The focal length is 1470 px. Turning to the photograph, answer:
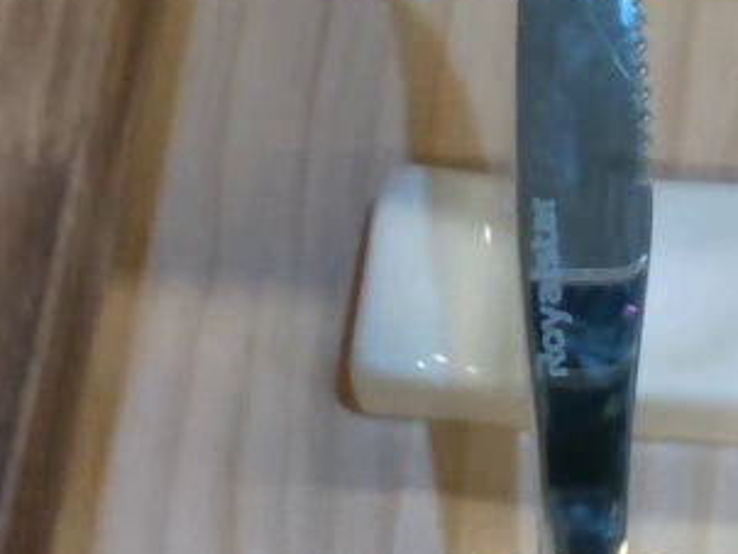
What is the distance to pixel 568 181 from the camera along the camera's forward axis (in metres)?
0.15

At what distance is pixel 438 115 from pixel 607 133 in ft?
0.46

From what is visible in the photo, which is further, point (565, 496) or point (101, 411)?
point (101, 411)

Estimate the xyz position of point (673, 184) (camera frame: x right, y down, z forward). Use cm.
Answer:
(5.4, -1.6, 26.7)

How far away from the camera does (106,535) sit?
0.27 meters

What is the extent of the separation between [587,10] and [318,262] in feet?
0.45

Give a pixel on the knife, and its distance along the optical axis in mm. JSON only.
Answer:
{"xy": [580, 247], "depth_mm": 156}

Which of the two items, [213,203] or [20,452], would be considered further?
[213,203]

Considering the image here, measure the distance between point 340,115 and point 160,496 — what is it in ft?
0.27

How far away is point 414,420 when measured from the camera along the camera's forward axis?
270 millimetres

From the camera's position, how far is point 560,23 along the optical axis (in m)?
0.15

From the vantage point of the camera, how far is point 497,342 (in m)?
0.26

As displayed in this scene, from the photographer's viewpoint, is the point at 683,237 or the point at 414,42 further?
the point at 414,42

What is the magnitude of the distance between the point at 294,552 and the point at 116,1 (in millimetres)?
119

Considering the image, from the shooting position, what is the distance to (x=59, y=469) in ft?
0.56

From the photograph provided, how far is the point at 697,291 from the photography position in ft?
0.84

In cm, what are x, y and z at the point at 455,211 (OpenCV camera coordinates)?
(1.5, -1.2, 26.6)

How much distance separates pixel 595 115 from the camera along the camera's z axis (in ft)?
0.50
